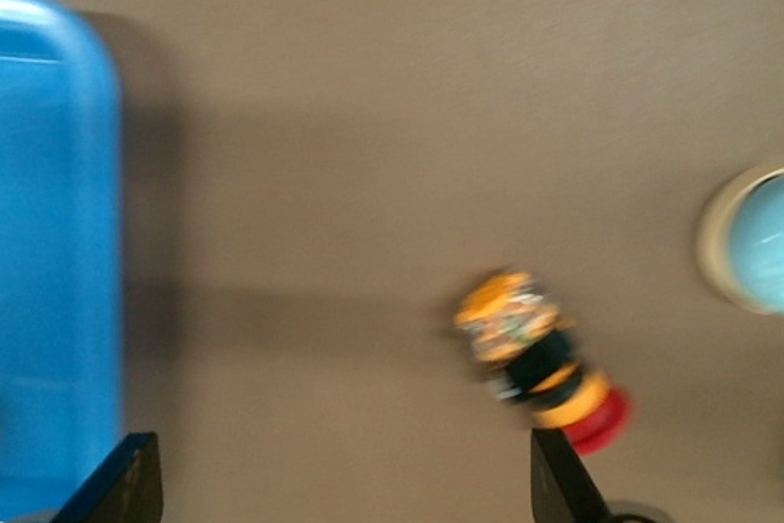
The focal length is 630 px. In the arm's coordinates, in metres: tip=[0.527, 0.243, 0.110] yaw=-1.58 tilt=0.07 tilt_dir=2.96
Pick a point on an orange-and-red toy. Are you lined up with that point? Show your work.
Orange-and-red toy: pixel (518, 332)
Going straight down, the gripper lands at: (362, 299)
Gap right in the picture ≈ 0.064 m
Gap up in the picture ≈ -0.005 m
Picture right, in the arm's axes = (cos(yaw), sin(yaw)) = (cos(-1.58), sin(-1.58)) = (-0.009, -1.000)
Picture up, in the arm's axes = (-sin(yaw), cos(yaw)) = (1.000, -0.009)
Move = gap right × picture right + gap up × picture up = 0.064 × (-0.009, -1.000) + (-0.005) × (1.000, -0.009) = (-0.006, -0.064) m
New position = tip + move = (0.527, 0.243) + (-0.006, -0.064) = (0.521, 0.179) m
Distance to move = √((-0.006)² + (-0.064)²) = 0.064 m
Lined up (within 0.02 m)? 0.064 ≥ 0.02, so no
